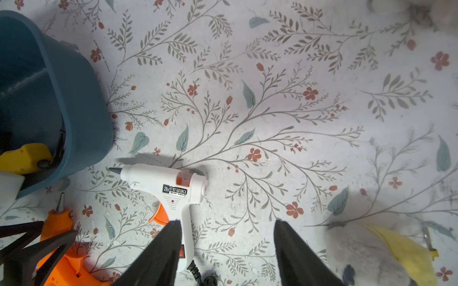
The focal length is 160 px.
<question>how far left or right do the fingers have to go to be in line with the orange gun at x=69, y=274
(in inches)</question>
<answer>left: 8.6in</answer>
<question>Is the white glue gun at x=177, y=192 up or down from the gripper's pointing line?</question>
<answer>down</answer>
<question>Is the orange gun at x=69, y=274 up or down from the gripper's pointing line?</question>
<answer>down</answer>
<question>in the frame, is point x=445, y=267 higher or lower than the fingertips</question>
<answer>lower</answer>
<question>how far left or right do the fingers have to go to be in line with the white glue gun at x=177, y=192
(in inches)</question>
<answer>left: 2.3in</answer>
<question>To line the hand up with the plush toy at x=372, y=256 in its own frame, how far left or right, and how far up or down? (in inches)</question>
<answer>right: 4.7in; down: 2.1in</answer>
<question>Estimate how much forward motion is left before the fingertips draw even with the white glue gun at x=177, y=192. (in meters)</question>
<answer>0.077m</answer>
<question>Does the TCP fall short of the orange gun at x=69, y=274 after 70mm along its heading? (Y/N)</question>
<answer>N</answer>
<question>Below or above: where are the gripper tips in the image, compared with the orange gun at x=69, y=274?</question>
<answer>above</answer>
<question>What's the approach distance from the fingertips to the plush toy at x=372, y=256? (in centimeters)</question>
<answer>1.7cm</answer>
